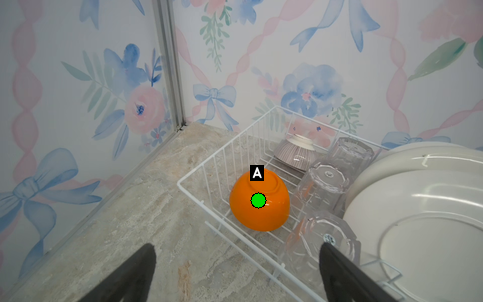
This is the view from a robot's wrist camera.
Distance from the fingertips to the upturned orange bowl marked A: 7.5 inches.
